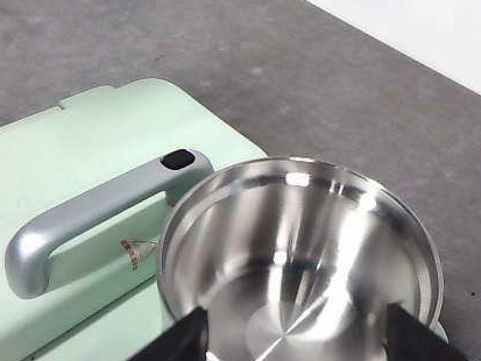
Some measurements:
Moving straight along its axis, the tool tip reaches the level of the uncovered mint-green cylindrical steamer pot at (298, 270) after 21.8 cm.
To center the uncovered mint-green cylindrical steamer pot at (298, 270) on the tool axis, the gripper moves 0.2 cm to the right and 10.8 cm down.
